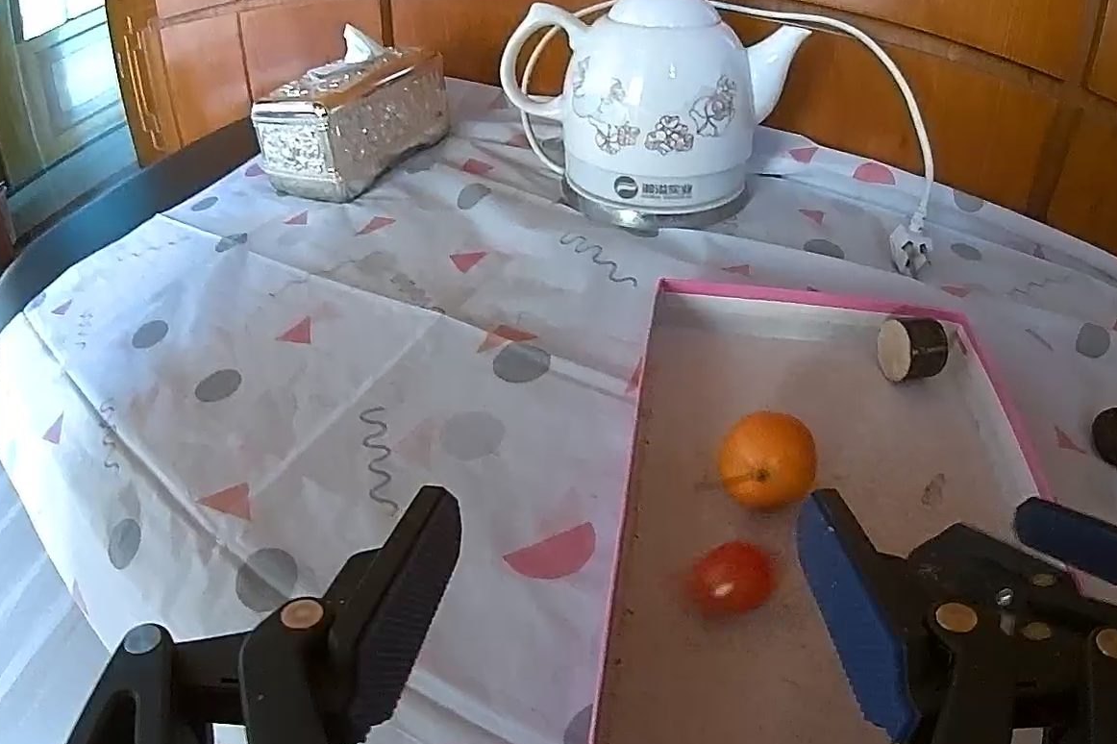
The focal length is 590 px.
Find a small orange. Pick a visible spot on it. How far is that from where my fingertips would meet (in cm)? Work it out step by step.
Where the fingertips would meet: pixel (624, 489), depth ≈ 13.1 cm
Small orange: pixel (767, 458), depth ≈ 22.2 cm
Forward = object depth - fingertip depth = 22.2 - 13.1 = 9.1 cm
Right of the fingertips ≈ 5.5 cm
Down from the fingertips ≈ 1.3 cm
Total distance = √(forward² + right² + down²) = √(9.1² + 5.5² + 1.3²) = 10.7 cm
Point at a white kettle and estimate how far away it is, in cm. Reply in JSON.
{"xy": [660, 107], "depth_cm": 37.3}
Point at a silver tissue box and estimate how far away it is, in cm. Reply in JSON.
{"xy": [335, 128], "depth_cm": 42.3}
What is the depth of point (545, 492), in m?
0.244
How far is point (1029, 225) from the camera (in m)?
0.434
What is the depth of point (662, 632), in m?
0.193
